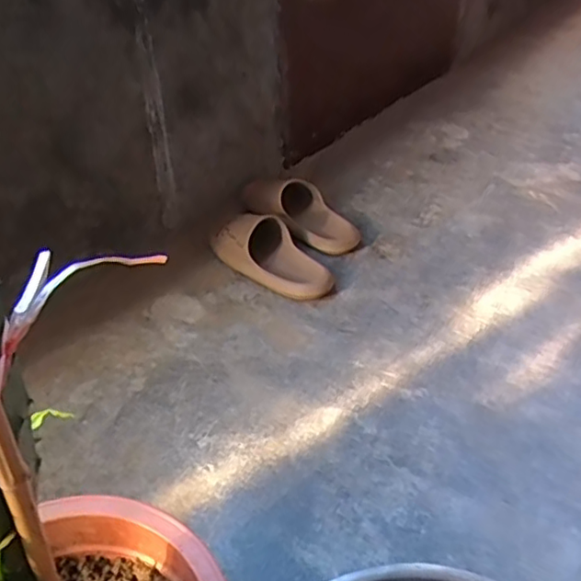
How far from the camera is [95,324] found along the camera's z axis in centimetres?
98.8

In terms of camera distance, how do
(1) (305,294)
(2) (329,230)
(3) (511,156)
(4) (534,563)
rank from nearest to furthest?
(4) (534,563), (1) (305,294), (2) (329,230), (3) (511,156)

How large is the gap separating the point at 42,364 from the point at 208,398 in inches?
10.50

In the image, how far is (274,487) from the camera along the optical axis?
2.523 feet

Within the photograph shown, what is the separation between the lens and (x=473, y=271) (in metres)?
1.088

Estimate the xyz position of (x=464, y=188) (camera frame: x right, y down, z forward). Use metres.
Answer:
(0.367, -0.214, 1.276)

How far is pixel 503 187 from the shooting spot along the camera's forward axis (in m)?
1.273

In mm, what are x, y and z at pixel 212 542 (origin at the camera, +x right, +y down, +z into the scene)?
(-92, 298, 715)

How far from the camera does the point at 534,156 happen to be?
1.397m

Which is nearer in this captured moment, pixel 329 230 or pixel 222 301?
pixel 222 301

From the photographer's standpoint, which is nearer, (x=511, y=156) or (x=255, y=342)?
(x=255, y=342)

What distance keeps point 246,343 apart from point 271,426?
6.26 inches

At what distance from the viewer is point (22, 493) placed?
1.055ft

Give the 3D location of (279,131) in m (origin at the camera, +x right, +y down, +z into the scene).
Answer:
(-0.024, -0.329, 1.249)

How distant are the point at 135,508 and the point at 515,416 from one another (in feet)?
1.781

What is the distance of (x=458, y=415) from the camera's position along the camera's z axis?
2.773 feet

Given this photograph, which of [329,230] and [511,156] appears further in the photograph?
[511,156]

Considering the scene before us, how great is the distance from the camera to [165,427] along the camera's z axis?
839 millimetres

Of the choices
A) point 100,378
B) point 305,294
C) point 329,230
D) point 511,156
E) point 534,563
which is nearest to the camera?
point 534,563

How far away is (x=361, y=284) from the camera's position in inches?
41.42

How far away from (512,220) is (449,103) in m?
0.475

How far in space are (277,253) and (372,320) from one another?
0.689ft

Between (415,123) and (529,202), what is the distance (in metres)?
0.394
